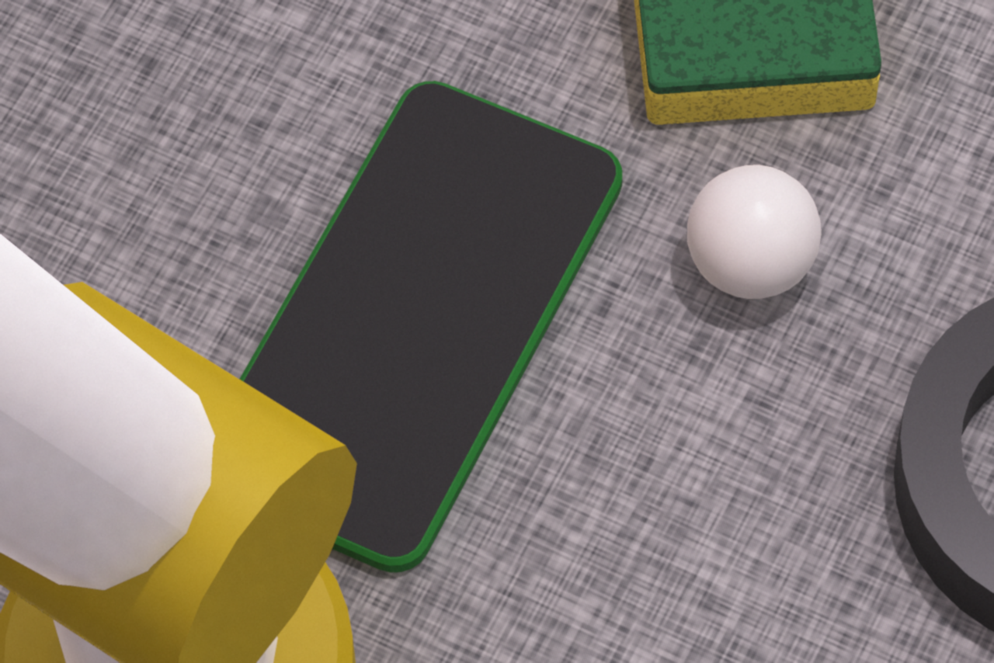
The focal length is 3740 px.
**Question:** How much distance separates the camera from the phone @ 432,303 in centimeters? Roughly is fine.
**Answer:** 111

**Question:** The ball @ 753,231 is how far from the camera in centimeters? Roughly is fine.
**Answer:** 109

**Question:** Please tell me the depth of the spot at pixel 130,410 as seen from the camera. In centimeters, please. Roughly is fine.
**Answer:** 84

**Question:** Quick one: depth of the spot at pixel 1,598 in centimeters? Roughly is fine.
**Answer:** 108

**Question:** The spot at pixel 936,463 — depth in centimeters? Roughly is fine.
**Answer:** 107

